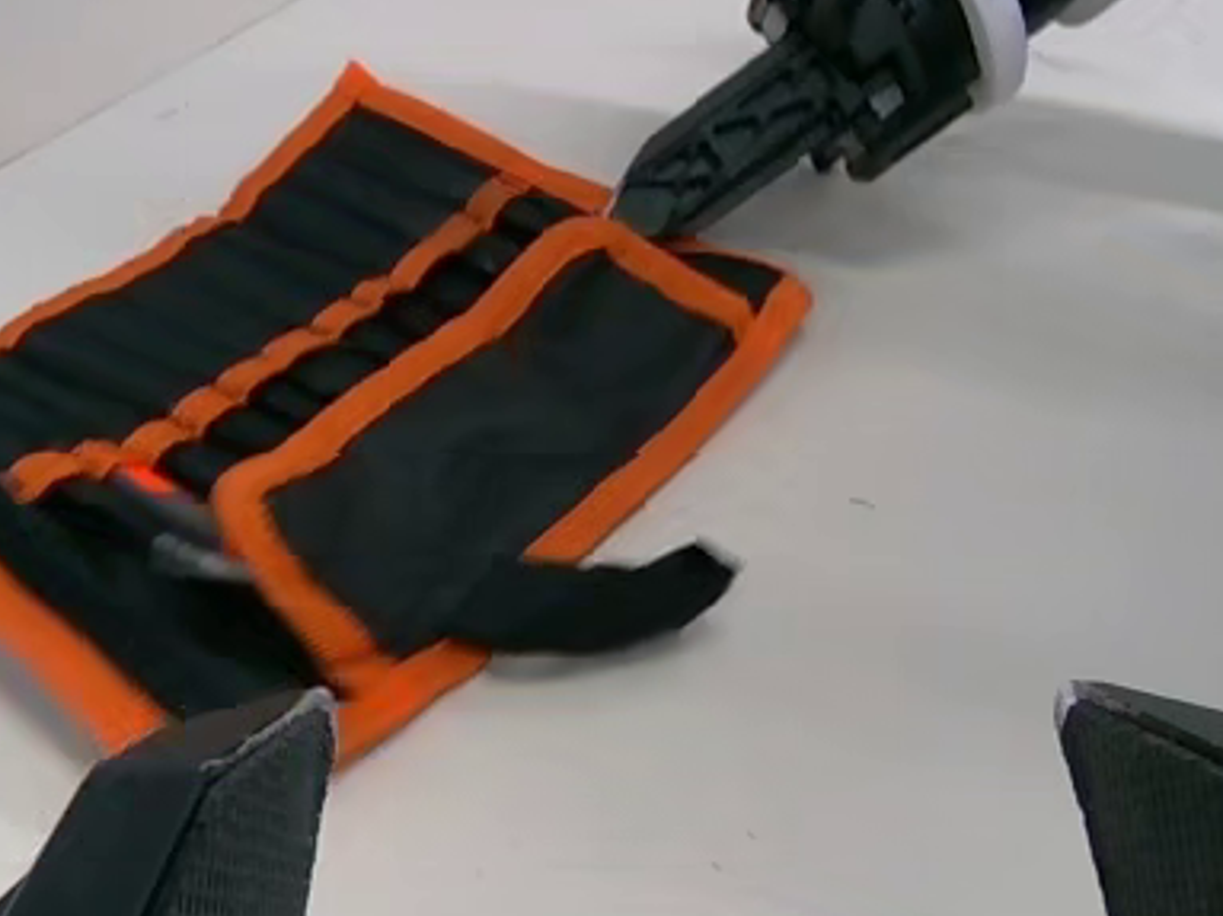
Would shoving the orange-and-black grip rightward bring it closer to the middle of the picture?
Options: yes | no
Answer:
yes
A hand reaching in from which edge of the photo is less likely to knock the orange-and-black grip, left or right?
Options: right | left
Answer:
right
